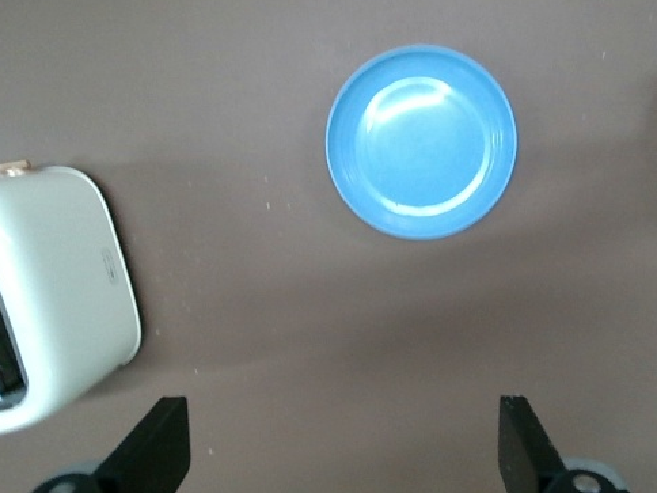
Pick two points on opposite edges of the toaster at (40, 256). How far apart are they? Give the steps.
True span ≈ 23.5 cm
Opposite edges: (40, 169), (40, 418)
Span in the image = 418 - 169 = 249 px
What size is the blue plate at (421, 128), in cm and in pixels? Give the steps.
True span ≈ 20.0 cm
Opposite edges: (421, 45), (421, 238)
Span in the image = 238 - 45 = 193 px
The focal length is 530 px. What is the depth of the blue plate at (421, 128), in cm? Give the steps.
Distance = focal length × true span / span in the image = 530 × 20.0 / 193 = 54.9 cm
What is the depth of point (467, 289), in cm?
58.7
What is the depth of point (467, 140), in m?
0.558
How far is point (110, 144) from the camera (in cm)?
57.9
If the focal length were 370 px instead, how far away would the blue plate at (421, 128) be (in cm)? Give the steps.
Distance = focal length × true span / span in the image = 370 × 20.0 / 193 = 38.3 cm
